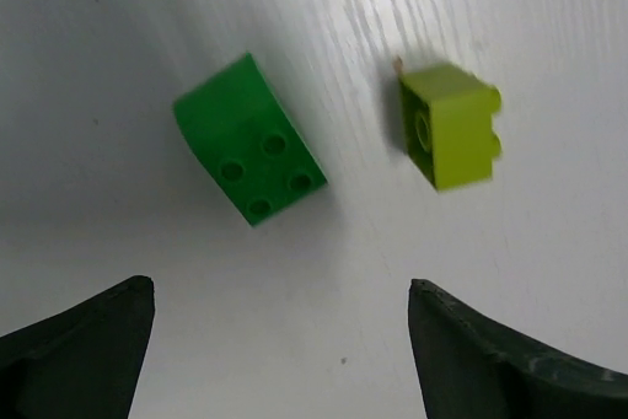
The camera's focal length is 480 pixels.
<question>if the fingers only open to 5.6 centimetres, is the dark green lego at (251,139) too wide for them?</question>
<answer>no</answer>
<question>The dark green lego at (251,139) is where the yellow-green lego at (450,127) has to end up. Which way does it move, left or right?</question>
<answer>left</answer>
